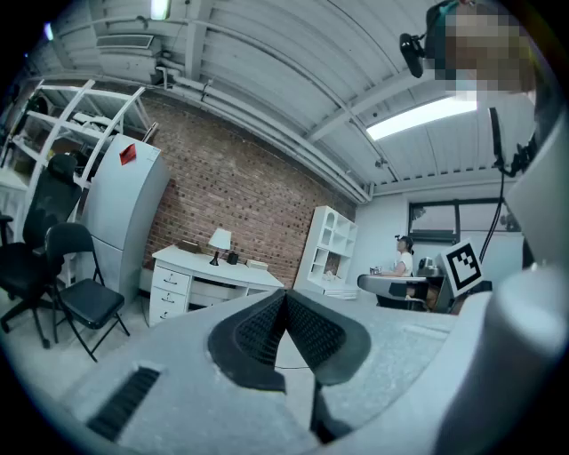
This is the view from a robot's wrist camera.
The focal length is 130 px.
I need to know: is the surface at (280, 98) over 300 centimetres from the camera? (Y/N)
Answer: N
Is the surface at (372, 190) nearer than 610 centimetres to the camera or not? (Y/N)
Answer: Y
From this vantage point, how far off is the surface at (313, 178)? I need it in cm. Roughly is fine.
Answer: 230 centimetres
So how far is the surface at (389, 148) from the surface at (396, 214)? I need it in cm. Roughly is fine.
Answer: 118 centimetres
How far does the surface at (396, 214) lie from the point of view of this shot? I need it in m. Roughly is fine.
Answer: 2.04 metres
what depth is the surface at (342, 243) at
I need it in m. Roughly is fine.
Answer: 2.21 metres
